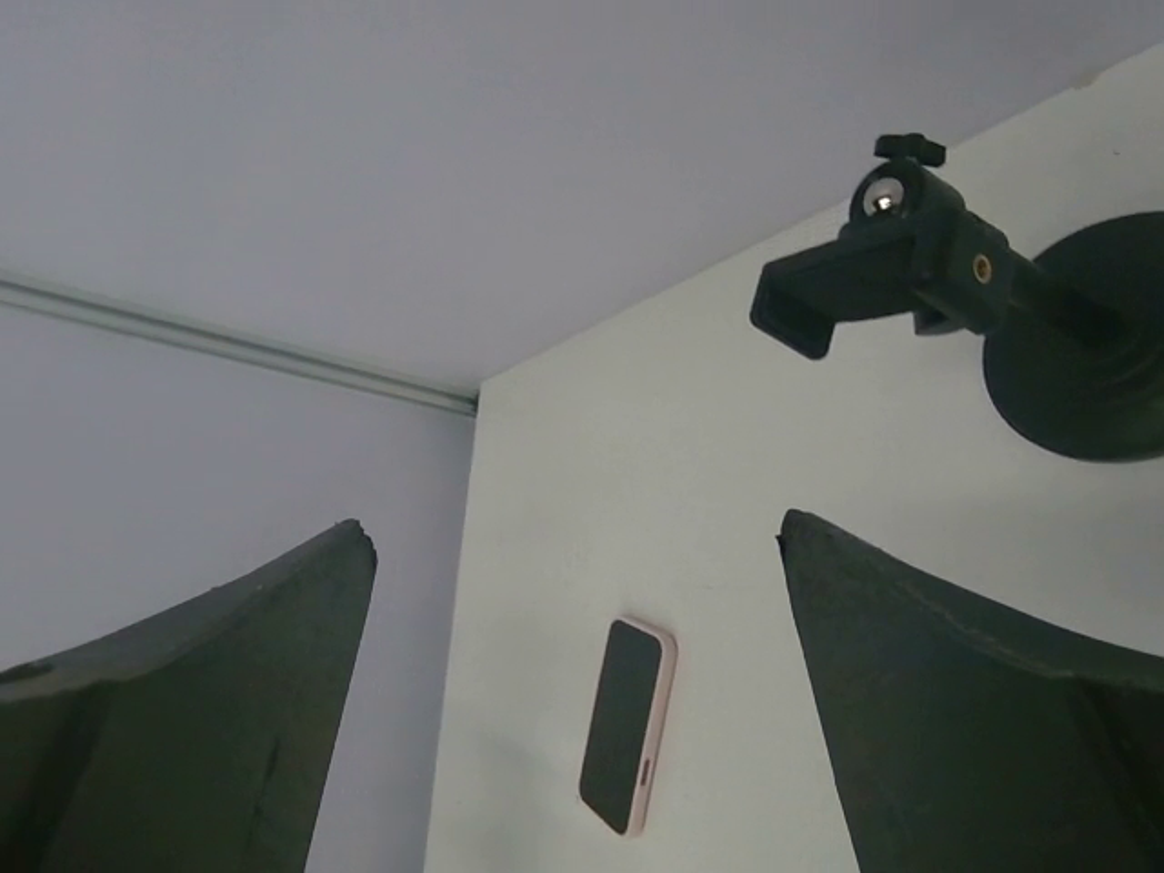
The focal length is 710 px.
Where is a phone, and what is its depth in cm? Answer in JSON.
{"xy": [621, 762], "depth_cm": 52.9}
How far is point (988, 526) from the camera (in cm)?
35.0
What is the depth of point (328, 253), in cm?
60.4
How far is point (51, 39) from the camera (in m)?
0.388
